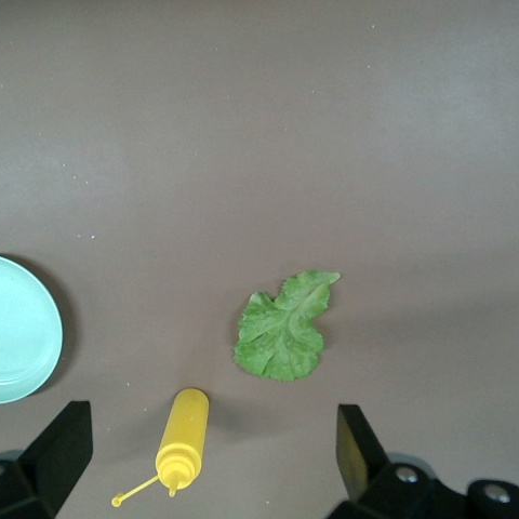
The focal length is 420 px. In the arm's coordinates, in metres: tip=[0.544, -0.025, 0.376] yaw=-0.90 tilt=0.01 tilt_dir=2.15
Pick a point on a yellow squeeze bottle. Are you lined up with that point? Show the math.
Yellow squeeze bottle: pixel (184, 438)
Going straight down, the gripper lands at: (238, 273)
Error right in the picture: about -0.059 m
Error up in the picture: about -0.159 m
Picture right, in the arm's axes = (cos(yaw), sin(yaw)) = (cos(-0.90), sin(-0.90)) = (0.622, -0.783)
Picture up, in the arm's axes = (-sin(yaw), cos(yaw)) = (0.783, 0.622)
Move = error right * picture right + error up * picture up = -0.059 * (0.622, -0.783) + (-0.159) * (0.783, 0.622) = (-0.161, -0.053) m
Goal = tip + move = (0.544, -0.025) + (-0.161, -0.053) = (0.383, -0.078) m
Distance to move = sqrt((-0.161)^2 + (-0.053)^2) = 0.169 m
Lined up (within 0.02 m)? 0.169 >= 0.02, so no
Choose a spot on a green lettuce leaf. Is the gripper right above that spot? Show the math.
Green lettuce leaf: pixel (283, 328)
Going straight down, the gripper lands at: (238, 273)
Error right in the picture: about 0.057 m
Error up in the picture: about -0.070 m
Picture right, in the arm's axes = (cos(yaw), sin(yaw)) = (cos(-0.90), sin(-0.90)) = (0.622, -0.783)
Picture up, in the arm's axes = (-sin(yaw), cos(yaw)) = (0.783, 0.622)
Move = error right * picture right + error up * picture up = 0.057 * (0.622, -0.783) + (-0.070) * (0.783, 0.622) = (-0.019, -0.088) m
Goal = tip + move = (0.544, -0.025) + (-0.019, -0.088) = (0.525, -0.113) m
Distance to move = sqrt((-0.019)^2 + (-0.088)^2) = 0.090 m
Lined up (within 0.02 m)? 0.090 >= 0.02, so no
